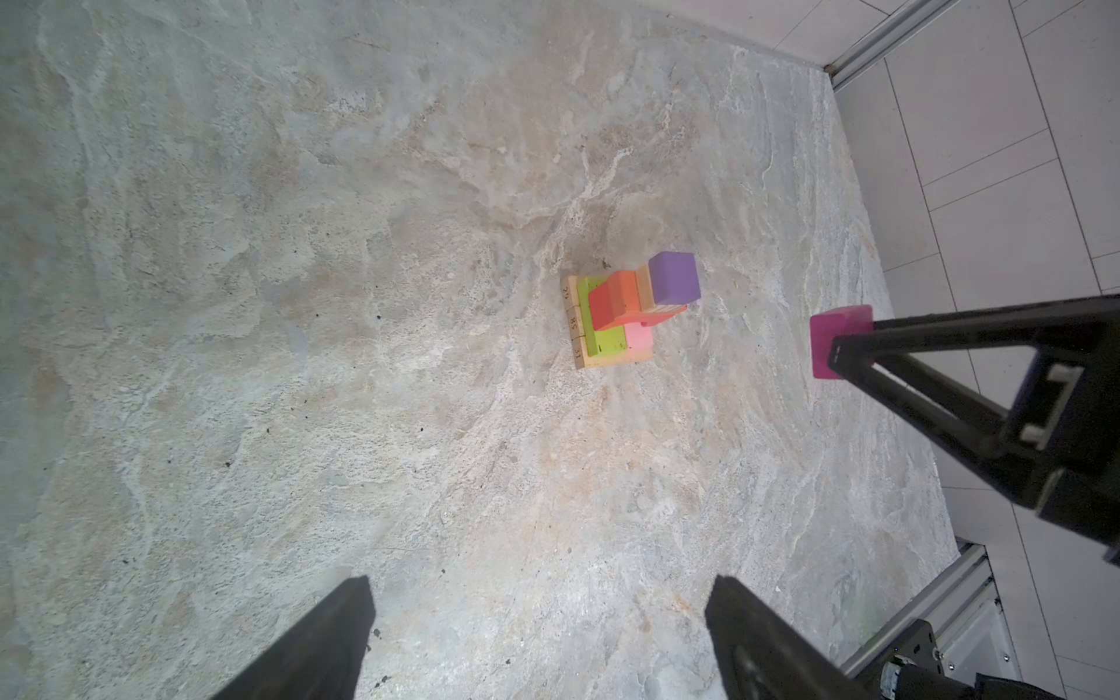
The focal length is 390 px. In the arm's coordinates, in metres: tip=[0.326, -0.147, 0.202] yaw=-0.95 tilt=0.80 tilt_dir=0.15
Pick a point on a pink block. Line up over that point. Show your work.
Pink block: pixel (849, 319)
Going straight down, the gripper lands at: (414, 517)
Error right in the picture: about 0.174 m
Error up in the picture: about 0.096 m
Picture right, in the arm's axes = (cos(yaw), sin(yaw)) = (cos(-0.95), sin(-0.95)) = (0.582, -0.813)
Picture up, in the arm's axes = (-sin(yaw), cos(yaw)) = (0.813, 0.582)
Move = error right * picture right + error up * picture up = 0.174 * (0.582, -0.813) + 0.096 * (0.813, 0.582) = (0.179, -0.086) m
Target = tip + move = (0.326, -0.147) + (0.179, -0.086) = (0.505, -0.233) m
Length of the move = sqrt(0.179^2 + (-0.086)^2) = 0.199 m
Lined up before the move (within 0.02 m)? 0.199 >= 0.02, so no
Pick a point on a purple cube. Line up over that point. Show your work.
Purple cube: pixel (674, 280)
Going straight down, the gripper lands at: (414, 517)
Error right in the picture: about 0.147 m
Error up in the picture: about 0.146 m
Picture right, in the arm's axes = (cos(yaw), sin(yaw)) = (cos(-0.95), sin(-0.95)) = (0.582, -0.813)
Picture up, in the arm's axes = (-sin(yaw), cos(yaw)) = (0.813, 0.582)
Move = error right * picture right + error up * picture up = 0.147 * (0.582, -0.813) + 0.146 * (0.813, 0.582) = (0.204, -0.035) m
Target = tip + move = (0.326, -0.147) + (0.204, -0.035) = (0.530, -0.182) m
Length of the move = sqrt(0.204^2 + (-0.035)^2) = 0.207 m
Lined up before the move (within 0.02 m)? 0.207 >= 0.02, so no
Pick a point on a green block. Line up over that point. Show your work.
Green block: pixel (608, 341)
Going straight down, the gripper lands at: (414, 517)
Error right in the picture: about 0.143 m
Error up in the picture: about 0.125 m
Picture right, in the arm's axes = (cos(yaw), sin(yaw)) = (cos(-0.95), sin(-0.95)) = (0.582, -0.813)
Picture up, in the arm's axes = (-sin(yaw), cos(yaw)) = (0.813, 0.582)
Move = error right * picture right + error up * picture up = 0.143 * (0.582, -0.813) + 0.125 * (0.813, 0.582) = (0.185, -0.044) m
Target = tip + move = (0.326, -0.147) + (0.185, -0.044) = (0.511, -0.191) m
Length of the move = sqrt(0.185^2 + (-0.044)^2) = 0.190 m
Lined up before the move (within 0.02 m)? 0.190 >= 0.02, so no
